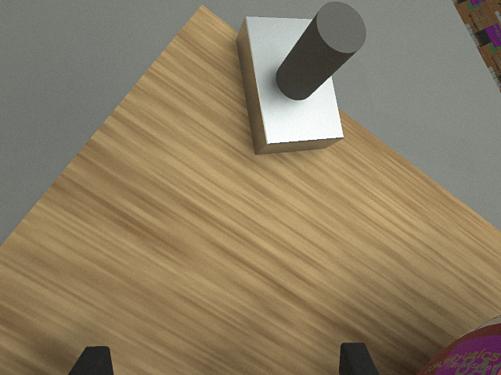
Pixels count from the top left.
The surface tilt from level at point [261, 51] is 0°.
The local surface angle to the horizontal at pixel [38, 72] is 0°.
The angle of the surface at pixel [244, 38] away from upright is 1°.
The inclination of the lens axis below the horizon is 72°.
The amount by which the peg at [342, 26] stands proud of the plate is 4 cm.
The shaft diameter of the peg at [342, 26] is 2 cm.
